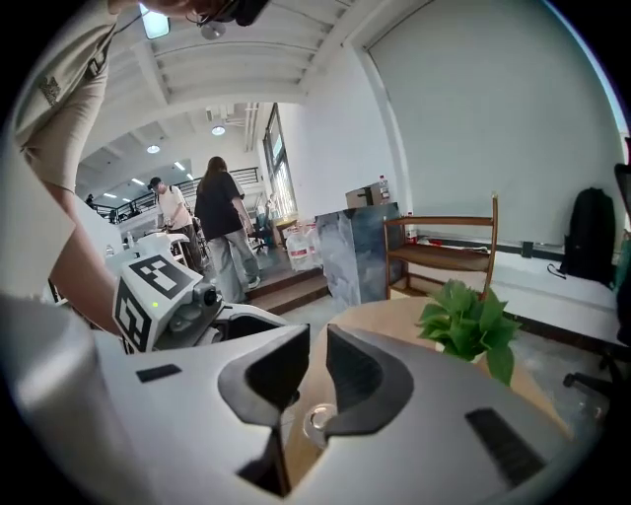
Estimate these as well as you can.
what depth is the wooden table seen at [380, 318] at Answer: About 455 mm.
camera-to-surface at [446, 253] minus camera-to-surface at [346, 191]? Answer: About -898 mm.
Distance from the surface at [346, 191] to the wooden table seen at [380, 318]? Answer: About 1577 mm.
